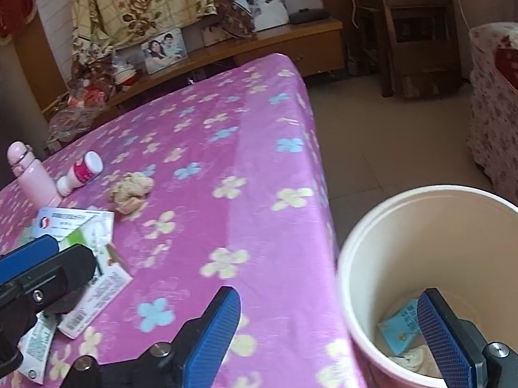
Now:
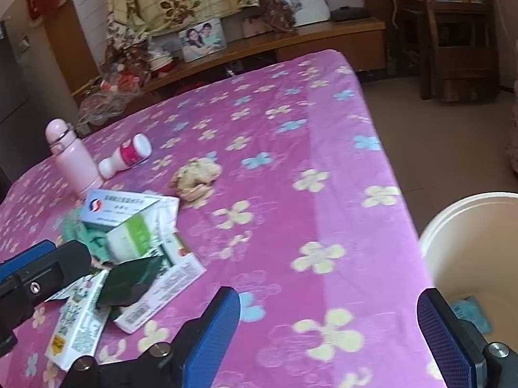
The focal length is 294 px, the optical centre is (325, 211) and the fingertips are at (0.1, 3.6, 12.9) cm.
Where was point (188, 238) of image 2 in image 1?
[121, 249]
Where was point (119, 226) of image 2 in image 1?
[62, 241]
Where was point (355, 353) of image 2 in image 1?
[248, 357]
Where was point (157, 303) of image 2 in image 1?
[93, 310]
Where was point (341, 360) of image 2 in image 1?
[235, 364]
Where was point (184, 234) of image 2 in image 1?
[118, 245]
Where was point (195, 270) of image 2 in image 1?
[123, 279]
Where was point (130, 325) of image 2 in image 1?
[71, 331]
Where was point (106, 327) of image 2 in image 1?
[56, 334]
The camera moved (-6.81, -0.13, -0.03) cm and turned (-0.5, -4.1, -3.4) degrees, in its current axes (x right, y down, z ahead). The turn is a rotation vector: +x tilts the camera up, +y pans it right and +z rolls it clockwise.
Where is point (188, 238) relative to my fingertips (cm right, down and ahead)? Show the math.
Same point in image 1: (121, 249)
Lens distortion: too large to triangulate
Depth ≈ 29.9 cm
Right of the camera ≈ -15.1 cm
Down from the camera ≈ 3.0 cm
Offset = (right, down, depth) - fingertips = (-15.1, 3.0, 29.9) - (0.1, 3.6, 12.9) = (-15.2, -0.6, 17.0) cm
If I closed now, would that point be between the fingertips? no
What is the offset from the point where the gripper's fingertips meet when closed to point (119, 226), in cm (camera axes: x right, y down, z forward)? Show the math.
Same point in image 1: (62, 241)
Lens distortion: too large to triangulate
Depth ≈ 25.8 cm
Right of the camera ≈ -22.1 cm
Down from the camera ≈ 1.7 cm
Offset = (right, down, depth) - fingertips = (-22.1, 1.7, 25.8) - (0.1, 3.6, 12.9) = (-22.2, -1.9, 12.9) cm
If I closed now, would that point be between the fingertips? no
